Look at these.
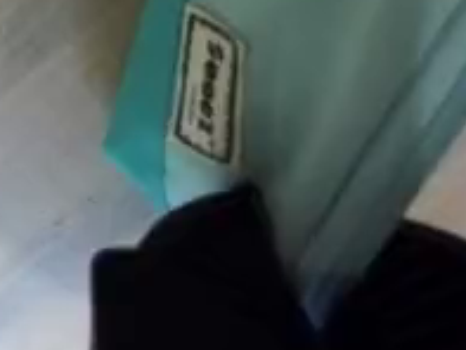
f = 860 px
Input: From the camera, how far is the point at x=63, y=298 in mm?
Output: approx. 276 millimeters
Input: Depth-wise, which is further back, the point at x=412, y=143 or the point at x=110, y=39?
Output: the point at x=110, y=39
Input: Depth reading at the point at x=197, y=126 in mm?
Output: approx. 193 millimeters
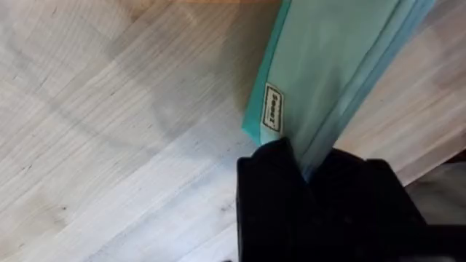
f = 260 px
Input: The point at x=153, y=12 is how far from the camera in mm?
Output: approx. 192 millimeters
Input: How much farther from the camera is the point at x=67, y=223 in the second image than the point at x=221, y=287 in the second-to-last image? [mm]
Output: 108 millimeters
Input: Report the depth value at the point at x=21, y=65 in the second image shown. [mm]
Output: approx. 192 millimeters
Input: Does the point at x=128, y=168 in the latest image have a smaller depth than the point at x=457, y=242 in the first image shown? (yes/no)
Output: no
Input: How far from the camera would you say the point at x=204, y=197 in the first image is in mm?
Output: approx. 182 millimeters
